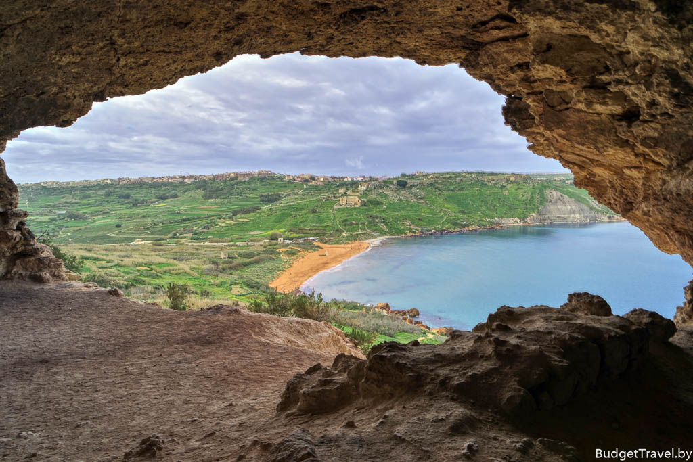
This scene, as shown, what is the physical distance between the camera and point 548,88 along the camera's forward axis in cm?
616

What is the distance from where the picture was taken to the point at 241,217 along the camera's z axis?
57000mm

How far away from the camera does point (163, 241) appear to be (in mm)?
45031

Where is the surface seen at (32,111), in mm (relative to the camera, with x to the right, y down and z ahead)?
(-6571, -2509, 7492)

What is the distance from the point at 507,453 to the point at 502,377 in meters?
0.77

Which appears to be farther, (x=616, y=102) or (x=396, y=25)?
(x=396, y=25)

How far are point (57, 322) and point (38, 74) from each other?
194 inches

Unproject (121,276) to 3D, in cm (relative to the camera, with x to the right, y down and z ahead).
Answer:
(-1372, 281, 2181)

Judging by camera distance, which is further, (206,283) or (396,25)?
(206,283)

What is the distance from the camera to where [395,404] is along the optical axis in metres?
3.21

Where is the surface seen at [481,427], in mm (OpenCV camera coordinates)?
(1012, 1471, 2680)

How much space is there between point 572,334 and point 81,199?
291 ft

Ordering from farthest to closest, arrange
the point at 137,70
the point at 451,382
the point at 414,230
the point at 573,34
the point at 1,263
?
the point at 414,230
the point at 1,263
the point at 137,70
the point at 573,34
the point at 451,382

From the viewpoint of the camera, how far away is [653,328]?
13.2 ft

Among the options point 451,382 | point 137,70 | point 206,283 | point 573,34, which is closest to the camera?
point 451,382

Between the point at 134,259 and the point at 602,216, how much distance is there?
67.0 m

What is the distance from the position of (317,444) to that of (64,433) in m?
3.04

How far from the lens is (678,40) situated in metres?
3.61

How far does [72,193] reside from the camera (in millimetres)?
76688

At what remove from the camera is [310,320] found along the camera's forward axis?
31.7 ft

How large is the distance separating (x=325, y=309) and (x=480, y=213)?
49.5 metres

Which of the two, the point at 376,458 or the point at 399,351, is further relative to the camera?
the point at 399,351

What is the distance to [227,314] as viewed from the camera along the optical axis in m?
8.37
